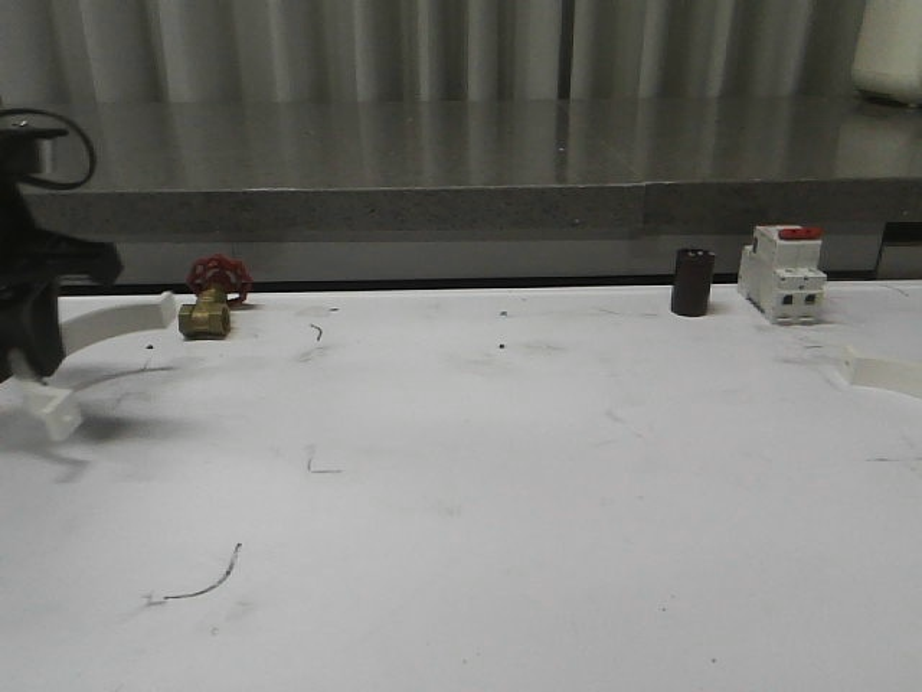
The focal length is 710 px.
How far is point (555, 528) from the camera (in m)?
0.357
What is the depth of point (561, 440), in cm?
42.9
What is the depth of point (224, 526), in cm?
36.3
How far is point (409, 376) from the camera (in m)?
0.508
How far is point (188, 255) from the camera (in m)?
0.653
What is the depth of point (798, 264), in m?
0.567
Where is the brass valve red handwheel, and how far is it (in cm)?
(219, 281), 59.9 cm
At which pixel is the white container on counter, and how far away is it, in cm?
(886, 62), 101.5 cm
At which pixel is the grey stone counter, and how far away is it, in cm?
(468, 189), 62.3 cm
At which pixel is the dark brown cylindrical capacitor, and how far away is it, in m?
(692, 270), 0.573 m
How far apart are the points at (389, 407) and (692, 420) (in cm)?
19.5
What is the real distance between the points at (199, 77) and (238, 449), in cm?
97.8
